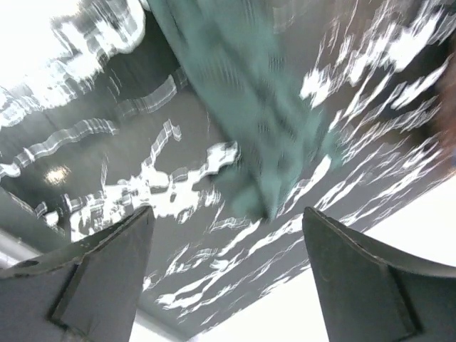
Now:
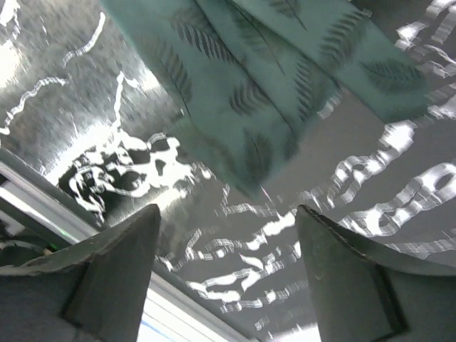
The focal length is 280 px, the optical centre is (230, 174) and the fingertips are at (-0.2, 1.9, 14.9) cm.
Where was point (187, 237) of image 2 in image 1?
[176, 252]
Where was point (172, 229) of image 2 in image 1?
[164, 250]
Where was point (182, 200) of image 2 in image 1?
[181, 225]
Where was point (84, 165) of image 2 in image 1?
[97, 199]
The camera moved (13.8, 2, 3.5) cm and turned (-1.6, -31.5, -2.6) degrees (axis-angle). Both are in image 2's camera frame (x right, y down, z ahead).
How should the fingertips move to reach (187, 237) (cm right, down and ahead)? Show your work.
Same point in image 1: (176, 252)
Lens distortion: small
Without the rotation = (176, 252) rotated by (1.6, 31.5, 2.6) degrees = (331, 248)
Shift in x = 331 - 187 = 144 px
Pixels from centre = 331 - 230 = 101 px
Depth = (focal length * move right - pixels from centre * move ahead) / shift = (280 * 13.8 - 101 * 3.5) / 144 = (3864 - 353.5) / 144 = 3510.5 / 144 = 24.4 cm
Right of the camera = (x - centre x) * depth / focal length = (187 - 230) * 24.4 / 280 = -3.7 cm
Down from the camera = (y - centre y) * depth / focal length = (237 - 174) * 24.4 / 280 = 5.5 cm
Offset = (right, down, depth) - fingertips = (-3.7, 5.5, 24.4) - (-0.2, 1.9, 14.9) = (-3.5, 3.6, 9.5) cm
Would the fingertips close on that exact spot? no
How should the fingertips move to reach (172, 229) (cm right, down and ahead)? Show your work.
Same point in image 1: (164, 250)
Lens distortion: small
Without the rotation = (164, 250) rotated by (1.6, 31.5, 2.6) degrees = (319, 244)
Shift in x = 319 - 172 = 147 px
Pixels from centre = 319 - 230 = 89 px
Depth = (focal length * move right - pixels from centre * move ahead) / shift = (280 * 13.8 - 89 * 3.5) / 147 = (3864 - 311.5) / 147 = 3552.5 / 147 = 24.2 cm
Right of the camera = (x - centre x) * depth / focal length = (172 - 230) * 24.2 / 280 = -5.0 cm
Down from the camera = (y - centre y) * depth / focal length = (229 - 174) * 24.2 / 280 = 4.8 cm
Offset = (right, down, depth) - fingertips = (-5.0, 4.8, 24.2) - (-0.2, 1.9, 14.9) = (-4.8, 2.9, 9.3) cm
Would the fingertips close on that exact spot? no
